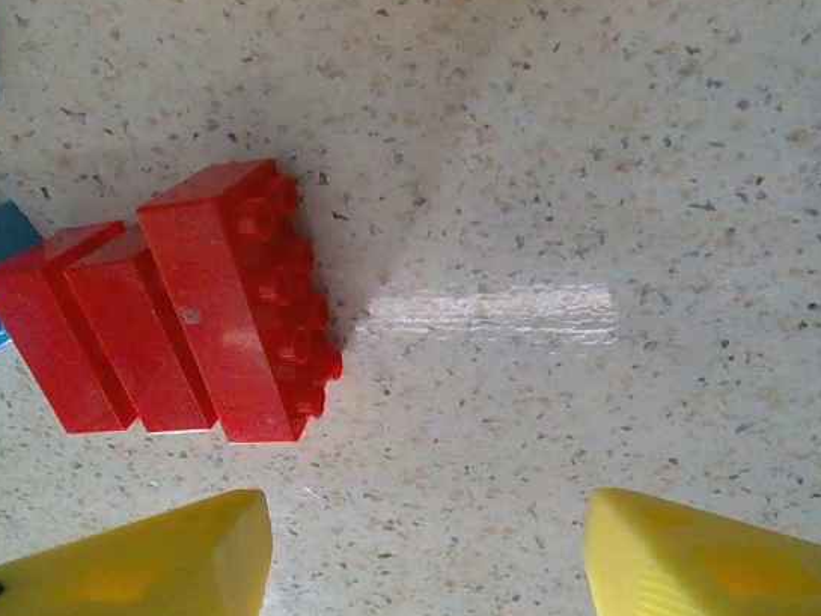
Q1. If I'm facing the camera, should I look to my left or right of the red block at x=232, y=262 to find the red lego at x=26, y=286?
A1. Right.

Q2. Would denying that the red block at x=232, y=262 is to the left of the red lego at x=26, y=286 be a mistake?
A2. No.

